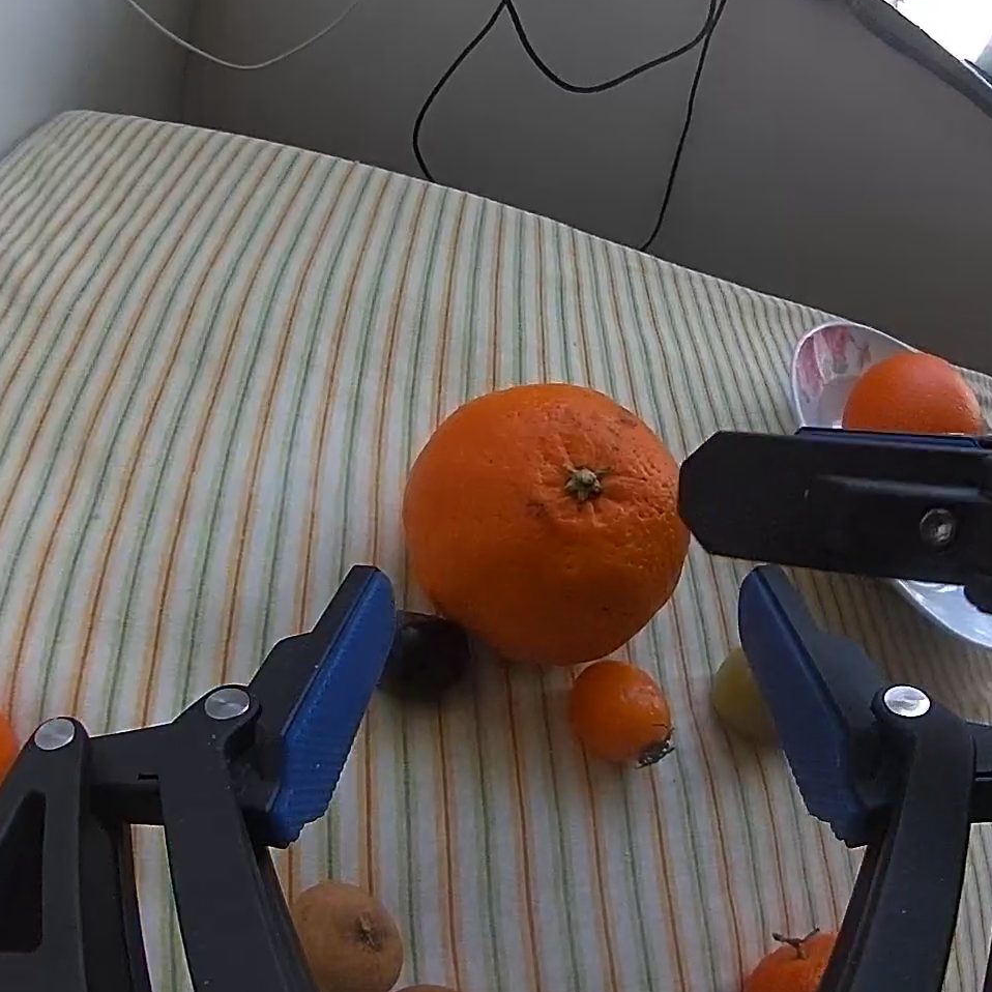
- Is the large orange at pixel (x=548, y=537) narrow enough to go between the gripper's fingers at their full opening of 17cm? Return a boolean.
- true
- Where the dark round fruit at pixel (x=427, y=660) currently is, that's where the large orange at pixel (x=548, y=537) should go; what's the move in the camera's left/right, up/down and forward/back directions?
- 2.9cm to the left, then 3.1cm down, then 0.4cm forward
